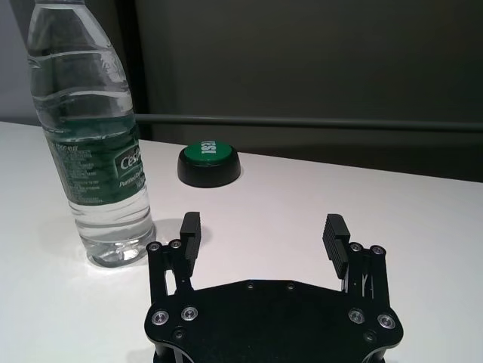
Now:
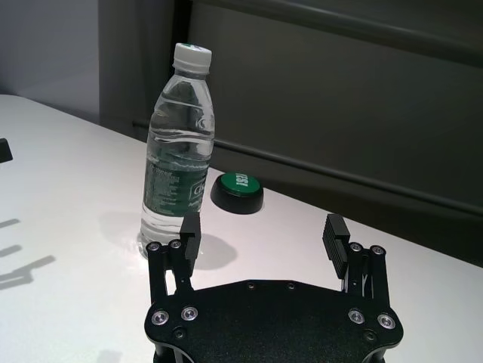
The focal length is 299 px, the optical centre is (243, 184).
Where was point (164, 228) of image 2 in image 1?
[96, 221]
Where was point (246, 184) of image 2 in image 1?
[214, 150]
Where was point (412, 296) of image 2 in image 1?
[438, 241]
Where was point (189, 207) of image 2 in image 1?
[122, 188]
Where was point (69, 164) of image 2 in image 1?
[10, 173]
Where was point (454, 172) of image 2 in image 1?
[461, 95]
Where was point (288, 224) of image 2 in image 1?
[274, 188]
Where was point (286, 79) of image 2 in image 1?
[253, 33]
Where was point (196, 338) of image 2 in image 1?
on the gripper
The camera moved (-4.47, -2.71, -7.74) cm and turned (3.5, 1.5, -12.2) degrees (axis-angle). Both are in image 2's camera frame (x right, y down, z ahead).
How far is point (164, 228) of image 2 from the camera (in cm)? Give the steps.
Same point in image 1: (96, 221)
Lens distortion: small
Corrected for the turn = (96, 221) rotated by (-3.5, -1.5, 12.2) degrees = (79, 207)
Disparity in x = 79 - 164 = -85 px
Pixels from centre = 79 - 243 = -164 px
Depth = (focal length * move right - pixels from centre * move ahead) / disparity = (299 * (-4.47) - (-164) * (-7.74)) / (-85) = (-1336.53 - 1269.36) / (-85) = -2605.89 / (-85) = 30.7 cm
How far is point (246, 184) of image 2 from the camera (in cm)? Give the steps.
Same point in image 1: (214, 150)
Lens distortion: small
Corrected for the turn = (214, 150) rotated by (-3.5, -1.5, 12.2) degrees = (212, 162)
Disparity in x = 212 - 246 = -34 px
Pixels from centre = 212 - 243 = -31 px
Depth = (focal length * move right - pixels from centre * move ahead) / disparity = (299 * (-4.47) - (-31) * (-7.74)) / (-34) = (-1336.53 - 239.94) / (-34) = -1576.47 / (-34) = 46.4 cm
